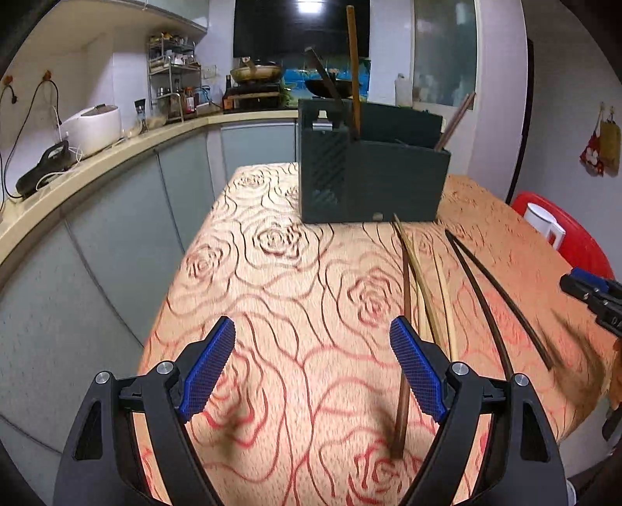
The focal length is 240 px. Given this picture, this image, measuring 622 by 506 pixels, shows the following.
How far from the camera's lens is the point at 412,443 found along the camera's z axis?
11.0cm

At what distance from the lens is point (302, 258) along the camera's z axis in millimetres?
261

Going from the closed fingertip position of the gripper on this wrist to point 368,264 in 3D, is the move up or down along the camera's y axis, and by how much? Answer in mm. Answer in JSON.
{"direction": "up", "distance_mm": 28}

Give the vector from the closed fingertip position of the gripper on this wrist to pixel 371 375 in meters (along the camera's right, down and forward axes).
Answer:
(0.044, 0.050, 0.025)

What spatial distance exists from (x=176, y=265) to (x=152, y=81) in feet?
3.554

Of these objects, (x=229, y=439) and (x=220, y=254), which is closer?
(x=229, y=439)

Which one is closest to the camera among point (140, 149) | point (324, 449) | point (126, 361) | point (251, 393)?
point (324, 449)

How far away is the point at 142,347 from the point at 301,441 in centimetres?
70.1

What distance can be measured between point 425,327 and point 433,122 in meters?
0.286

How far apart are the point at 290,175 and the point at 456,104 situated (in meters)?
0.991

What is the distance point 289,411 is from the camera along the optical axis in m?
0.134

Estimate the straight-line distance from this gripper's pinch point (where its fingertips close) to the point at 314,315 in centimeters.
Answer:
7.0

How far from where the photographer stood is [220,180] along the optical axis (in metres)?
1.152

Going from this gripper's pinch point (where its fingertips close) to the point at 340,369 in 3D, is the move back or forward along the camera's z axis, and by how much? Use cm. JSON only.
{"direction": "forward", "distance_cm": 2.8}

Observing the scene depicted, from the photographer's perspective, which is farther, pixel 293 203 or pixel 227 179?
pixel 227 179

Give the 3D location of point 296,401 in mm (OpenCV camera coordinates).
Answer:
(-9, 96, 139)

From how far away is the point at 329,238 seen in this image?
0.961 ft

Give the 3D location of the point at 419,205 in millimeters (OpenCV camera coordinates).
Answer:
(157, -76, 316)

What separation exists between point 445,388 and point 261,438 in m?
0.116

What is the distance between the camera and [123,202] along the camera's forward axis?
1.629ft

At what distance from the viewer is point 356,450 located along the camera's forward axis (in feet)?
0.364

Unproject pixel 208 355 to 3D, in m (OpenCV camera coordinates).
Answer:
(-0.041, 0.039, 0.084)

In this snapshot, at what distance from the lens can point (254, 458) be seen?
10.5cm

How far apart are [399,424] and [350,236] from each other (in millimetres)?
222

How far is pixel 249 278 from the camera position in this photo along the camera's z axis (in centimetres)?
23.5

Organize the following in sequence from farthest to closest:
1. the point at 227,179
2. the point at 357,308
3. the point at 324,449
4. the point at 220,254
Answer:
the point at 227,179
the point at 220,254
the point at 357,308
the point at 324,449

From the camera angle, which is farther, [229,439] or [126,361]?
[126,361]
